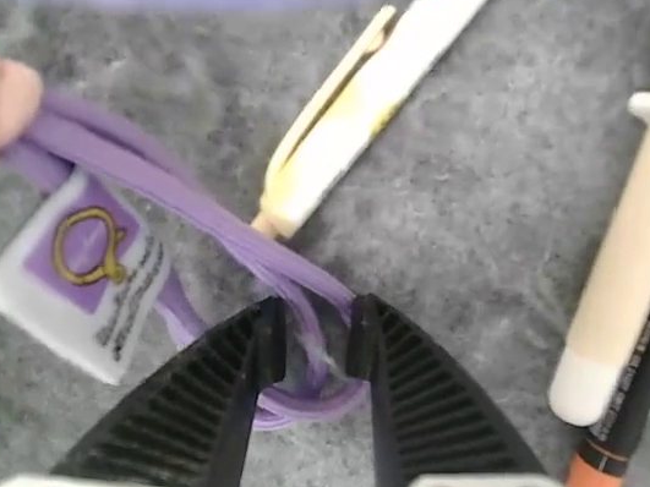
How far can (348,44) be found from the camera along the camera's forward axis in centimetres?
11.7

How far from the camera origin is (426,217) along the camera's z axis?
0.395 feet

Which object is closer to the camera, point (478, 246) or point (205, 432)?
point (205, 432)

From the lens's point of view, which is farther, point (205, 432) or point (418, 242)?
point (418, 242)

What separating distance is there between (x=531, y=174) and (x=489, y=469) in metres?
0.063

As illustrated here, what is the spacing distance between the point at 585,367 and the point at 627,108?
0.055 meters

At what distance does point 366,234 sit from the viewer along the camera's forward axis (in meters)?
0.122

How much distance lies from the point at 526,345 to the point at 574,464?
0.028 metres

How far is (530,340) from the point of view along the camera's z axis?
12.4cm

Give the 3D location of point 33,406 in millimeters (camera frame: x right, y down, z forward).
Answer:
(-70, 39, 136)

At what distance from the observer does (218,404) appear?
0.096 meters

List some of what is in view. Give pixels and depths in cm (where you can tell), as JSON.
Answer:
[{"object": "purple pull cord", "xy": [164, 185]}, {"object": "orange pen", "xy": [616, 446], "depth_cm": 11.7}, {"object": "white tag", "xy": [83, 269]}, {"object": "cream pen", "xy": [388, 86], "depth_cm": 11.2}]

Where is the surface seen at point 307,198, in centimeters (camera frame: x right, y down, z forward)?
(-0.4, -0.9, 11.7)

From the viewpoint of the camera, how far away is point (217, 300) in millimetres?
129

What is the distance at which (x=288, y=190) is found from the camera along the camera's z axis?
0.116m

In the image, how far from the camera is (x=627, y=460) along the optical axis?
118 mm

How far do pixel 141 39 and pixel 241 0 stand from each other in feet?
0.076
